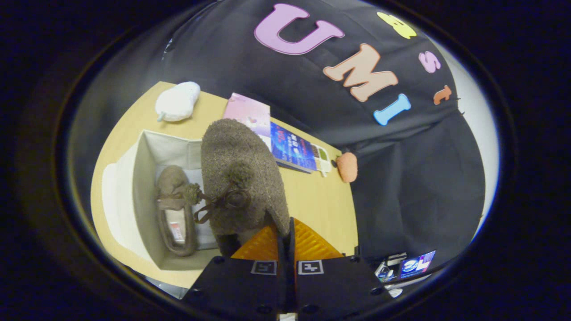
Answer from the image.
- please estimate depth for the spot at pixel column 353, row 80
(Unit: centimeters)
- 55.9 cm
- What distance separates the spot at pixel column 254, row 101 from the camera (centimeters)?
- 49.2 cm
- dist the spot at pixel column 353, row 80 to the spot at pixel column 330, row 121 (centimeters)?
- 33.6 cm
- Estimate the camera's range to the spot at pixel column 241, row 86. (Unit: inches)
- 23.4 in
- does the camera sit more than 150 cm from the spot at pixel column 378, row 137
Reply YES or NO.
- NO
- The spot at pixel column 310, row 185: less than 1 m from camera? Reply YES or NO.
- YES
